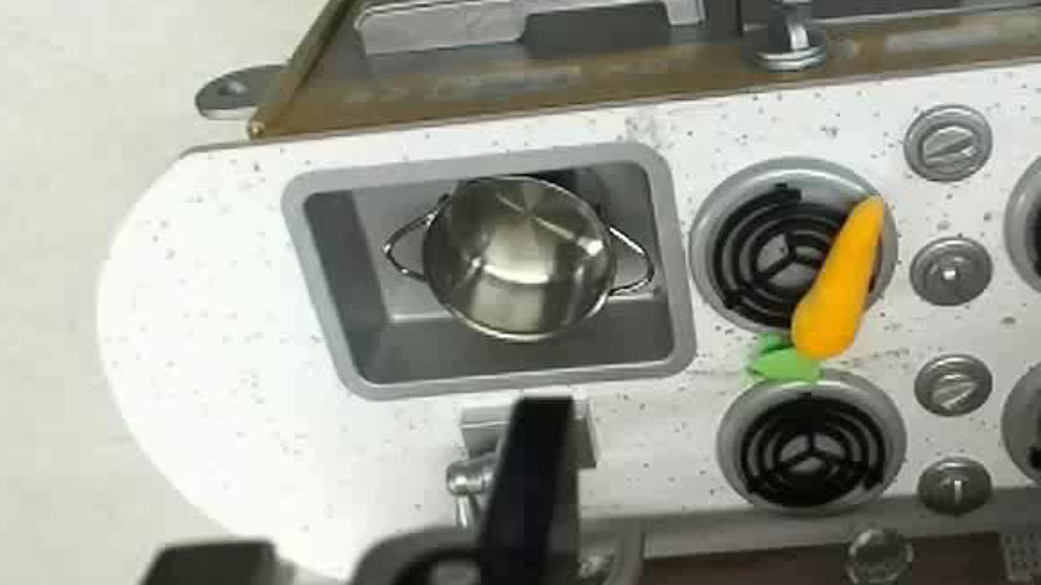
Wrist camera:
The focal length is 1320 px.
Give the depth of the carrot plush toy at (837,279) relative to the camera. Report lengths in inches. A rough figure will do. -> 33 in
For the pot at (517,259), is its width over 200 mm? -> nope
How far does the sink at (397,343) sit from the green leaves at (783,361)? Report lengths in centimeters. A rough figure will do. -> 28 cm
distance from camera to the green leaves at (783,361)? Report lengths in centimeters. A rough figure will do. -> 90 cm
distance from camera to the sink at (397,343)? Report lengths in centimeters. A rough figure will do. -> 94 cm
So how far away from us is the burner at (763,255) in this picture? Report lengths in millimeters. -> 858 mm
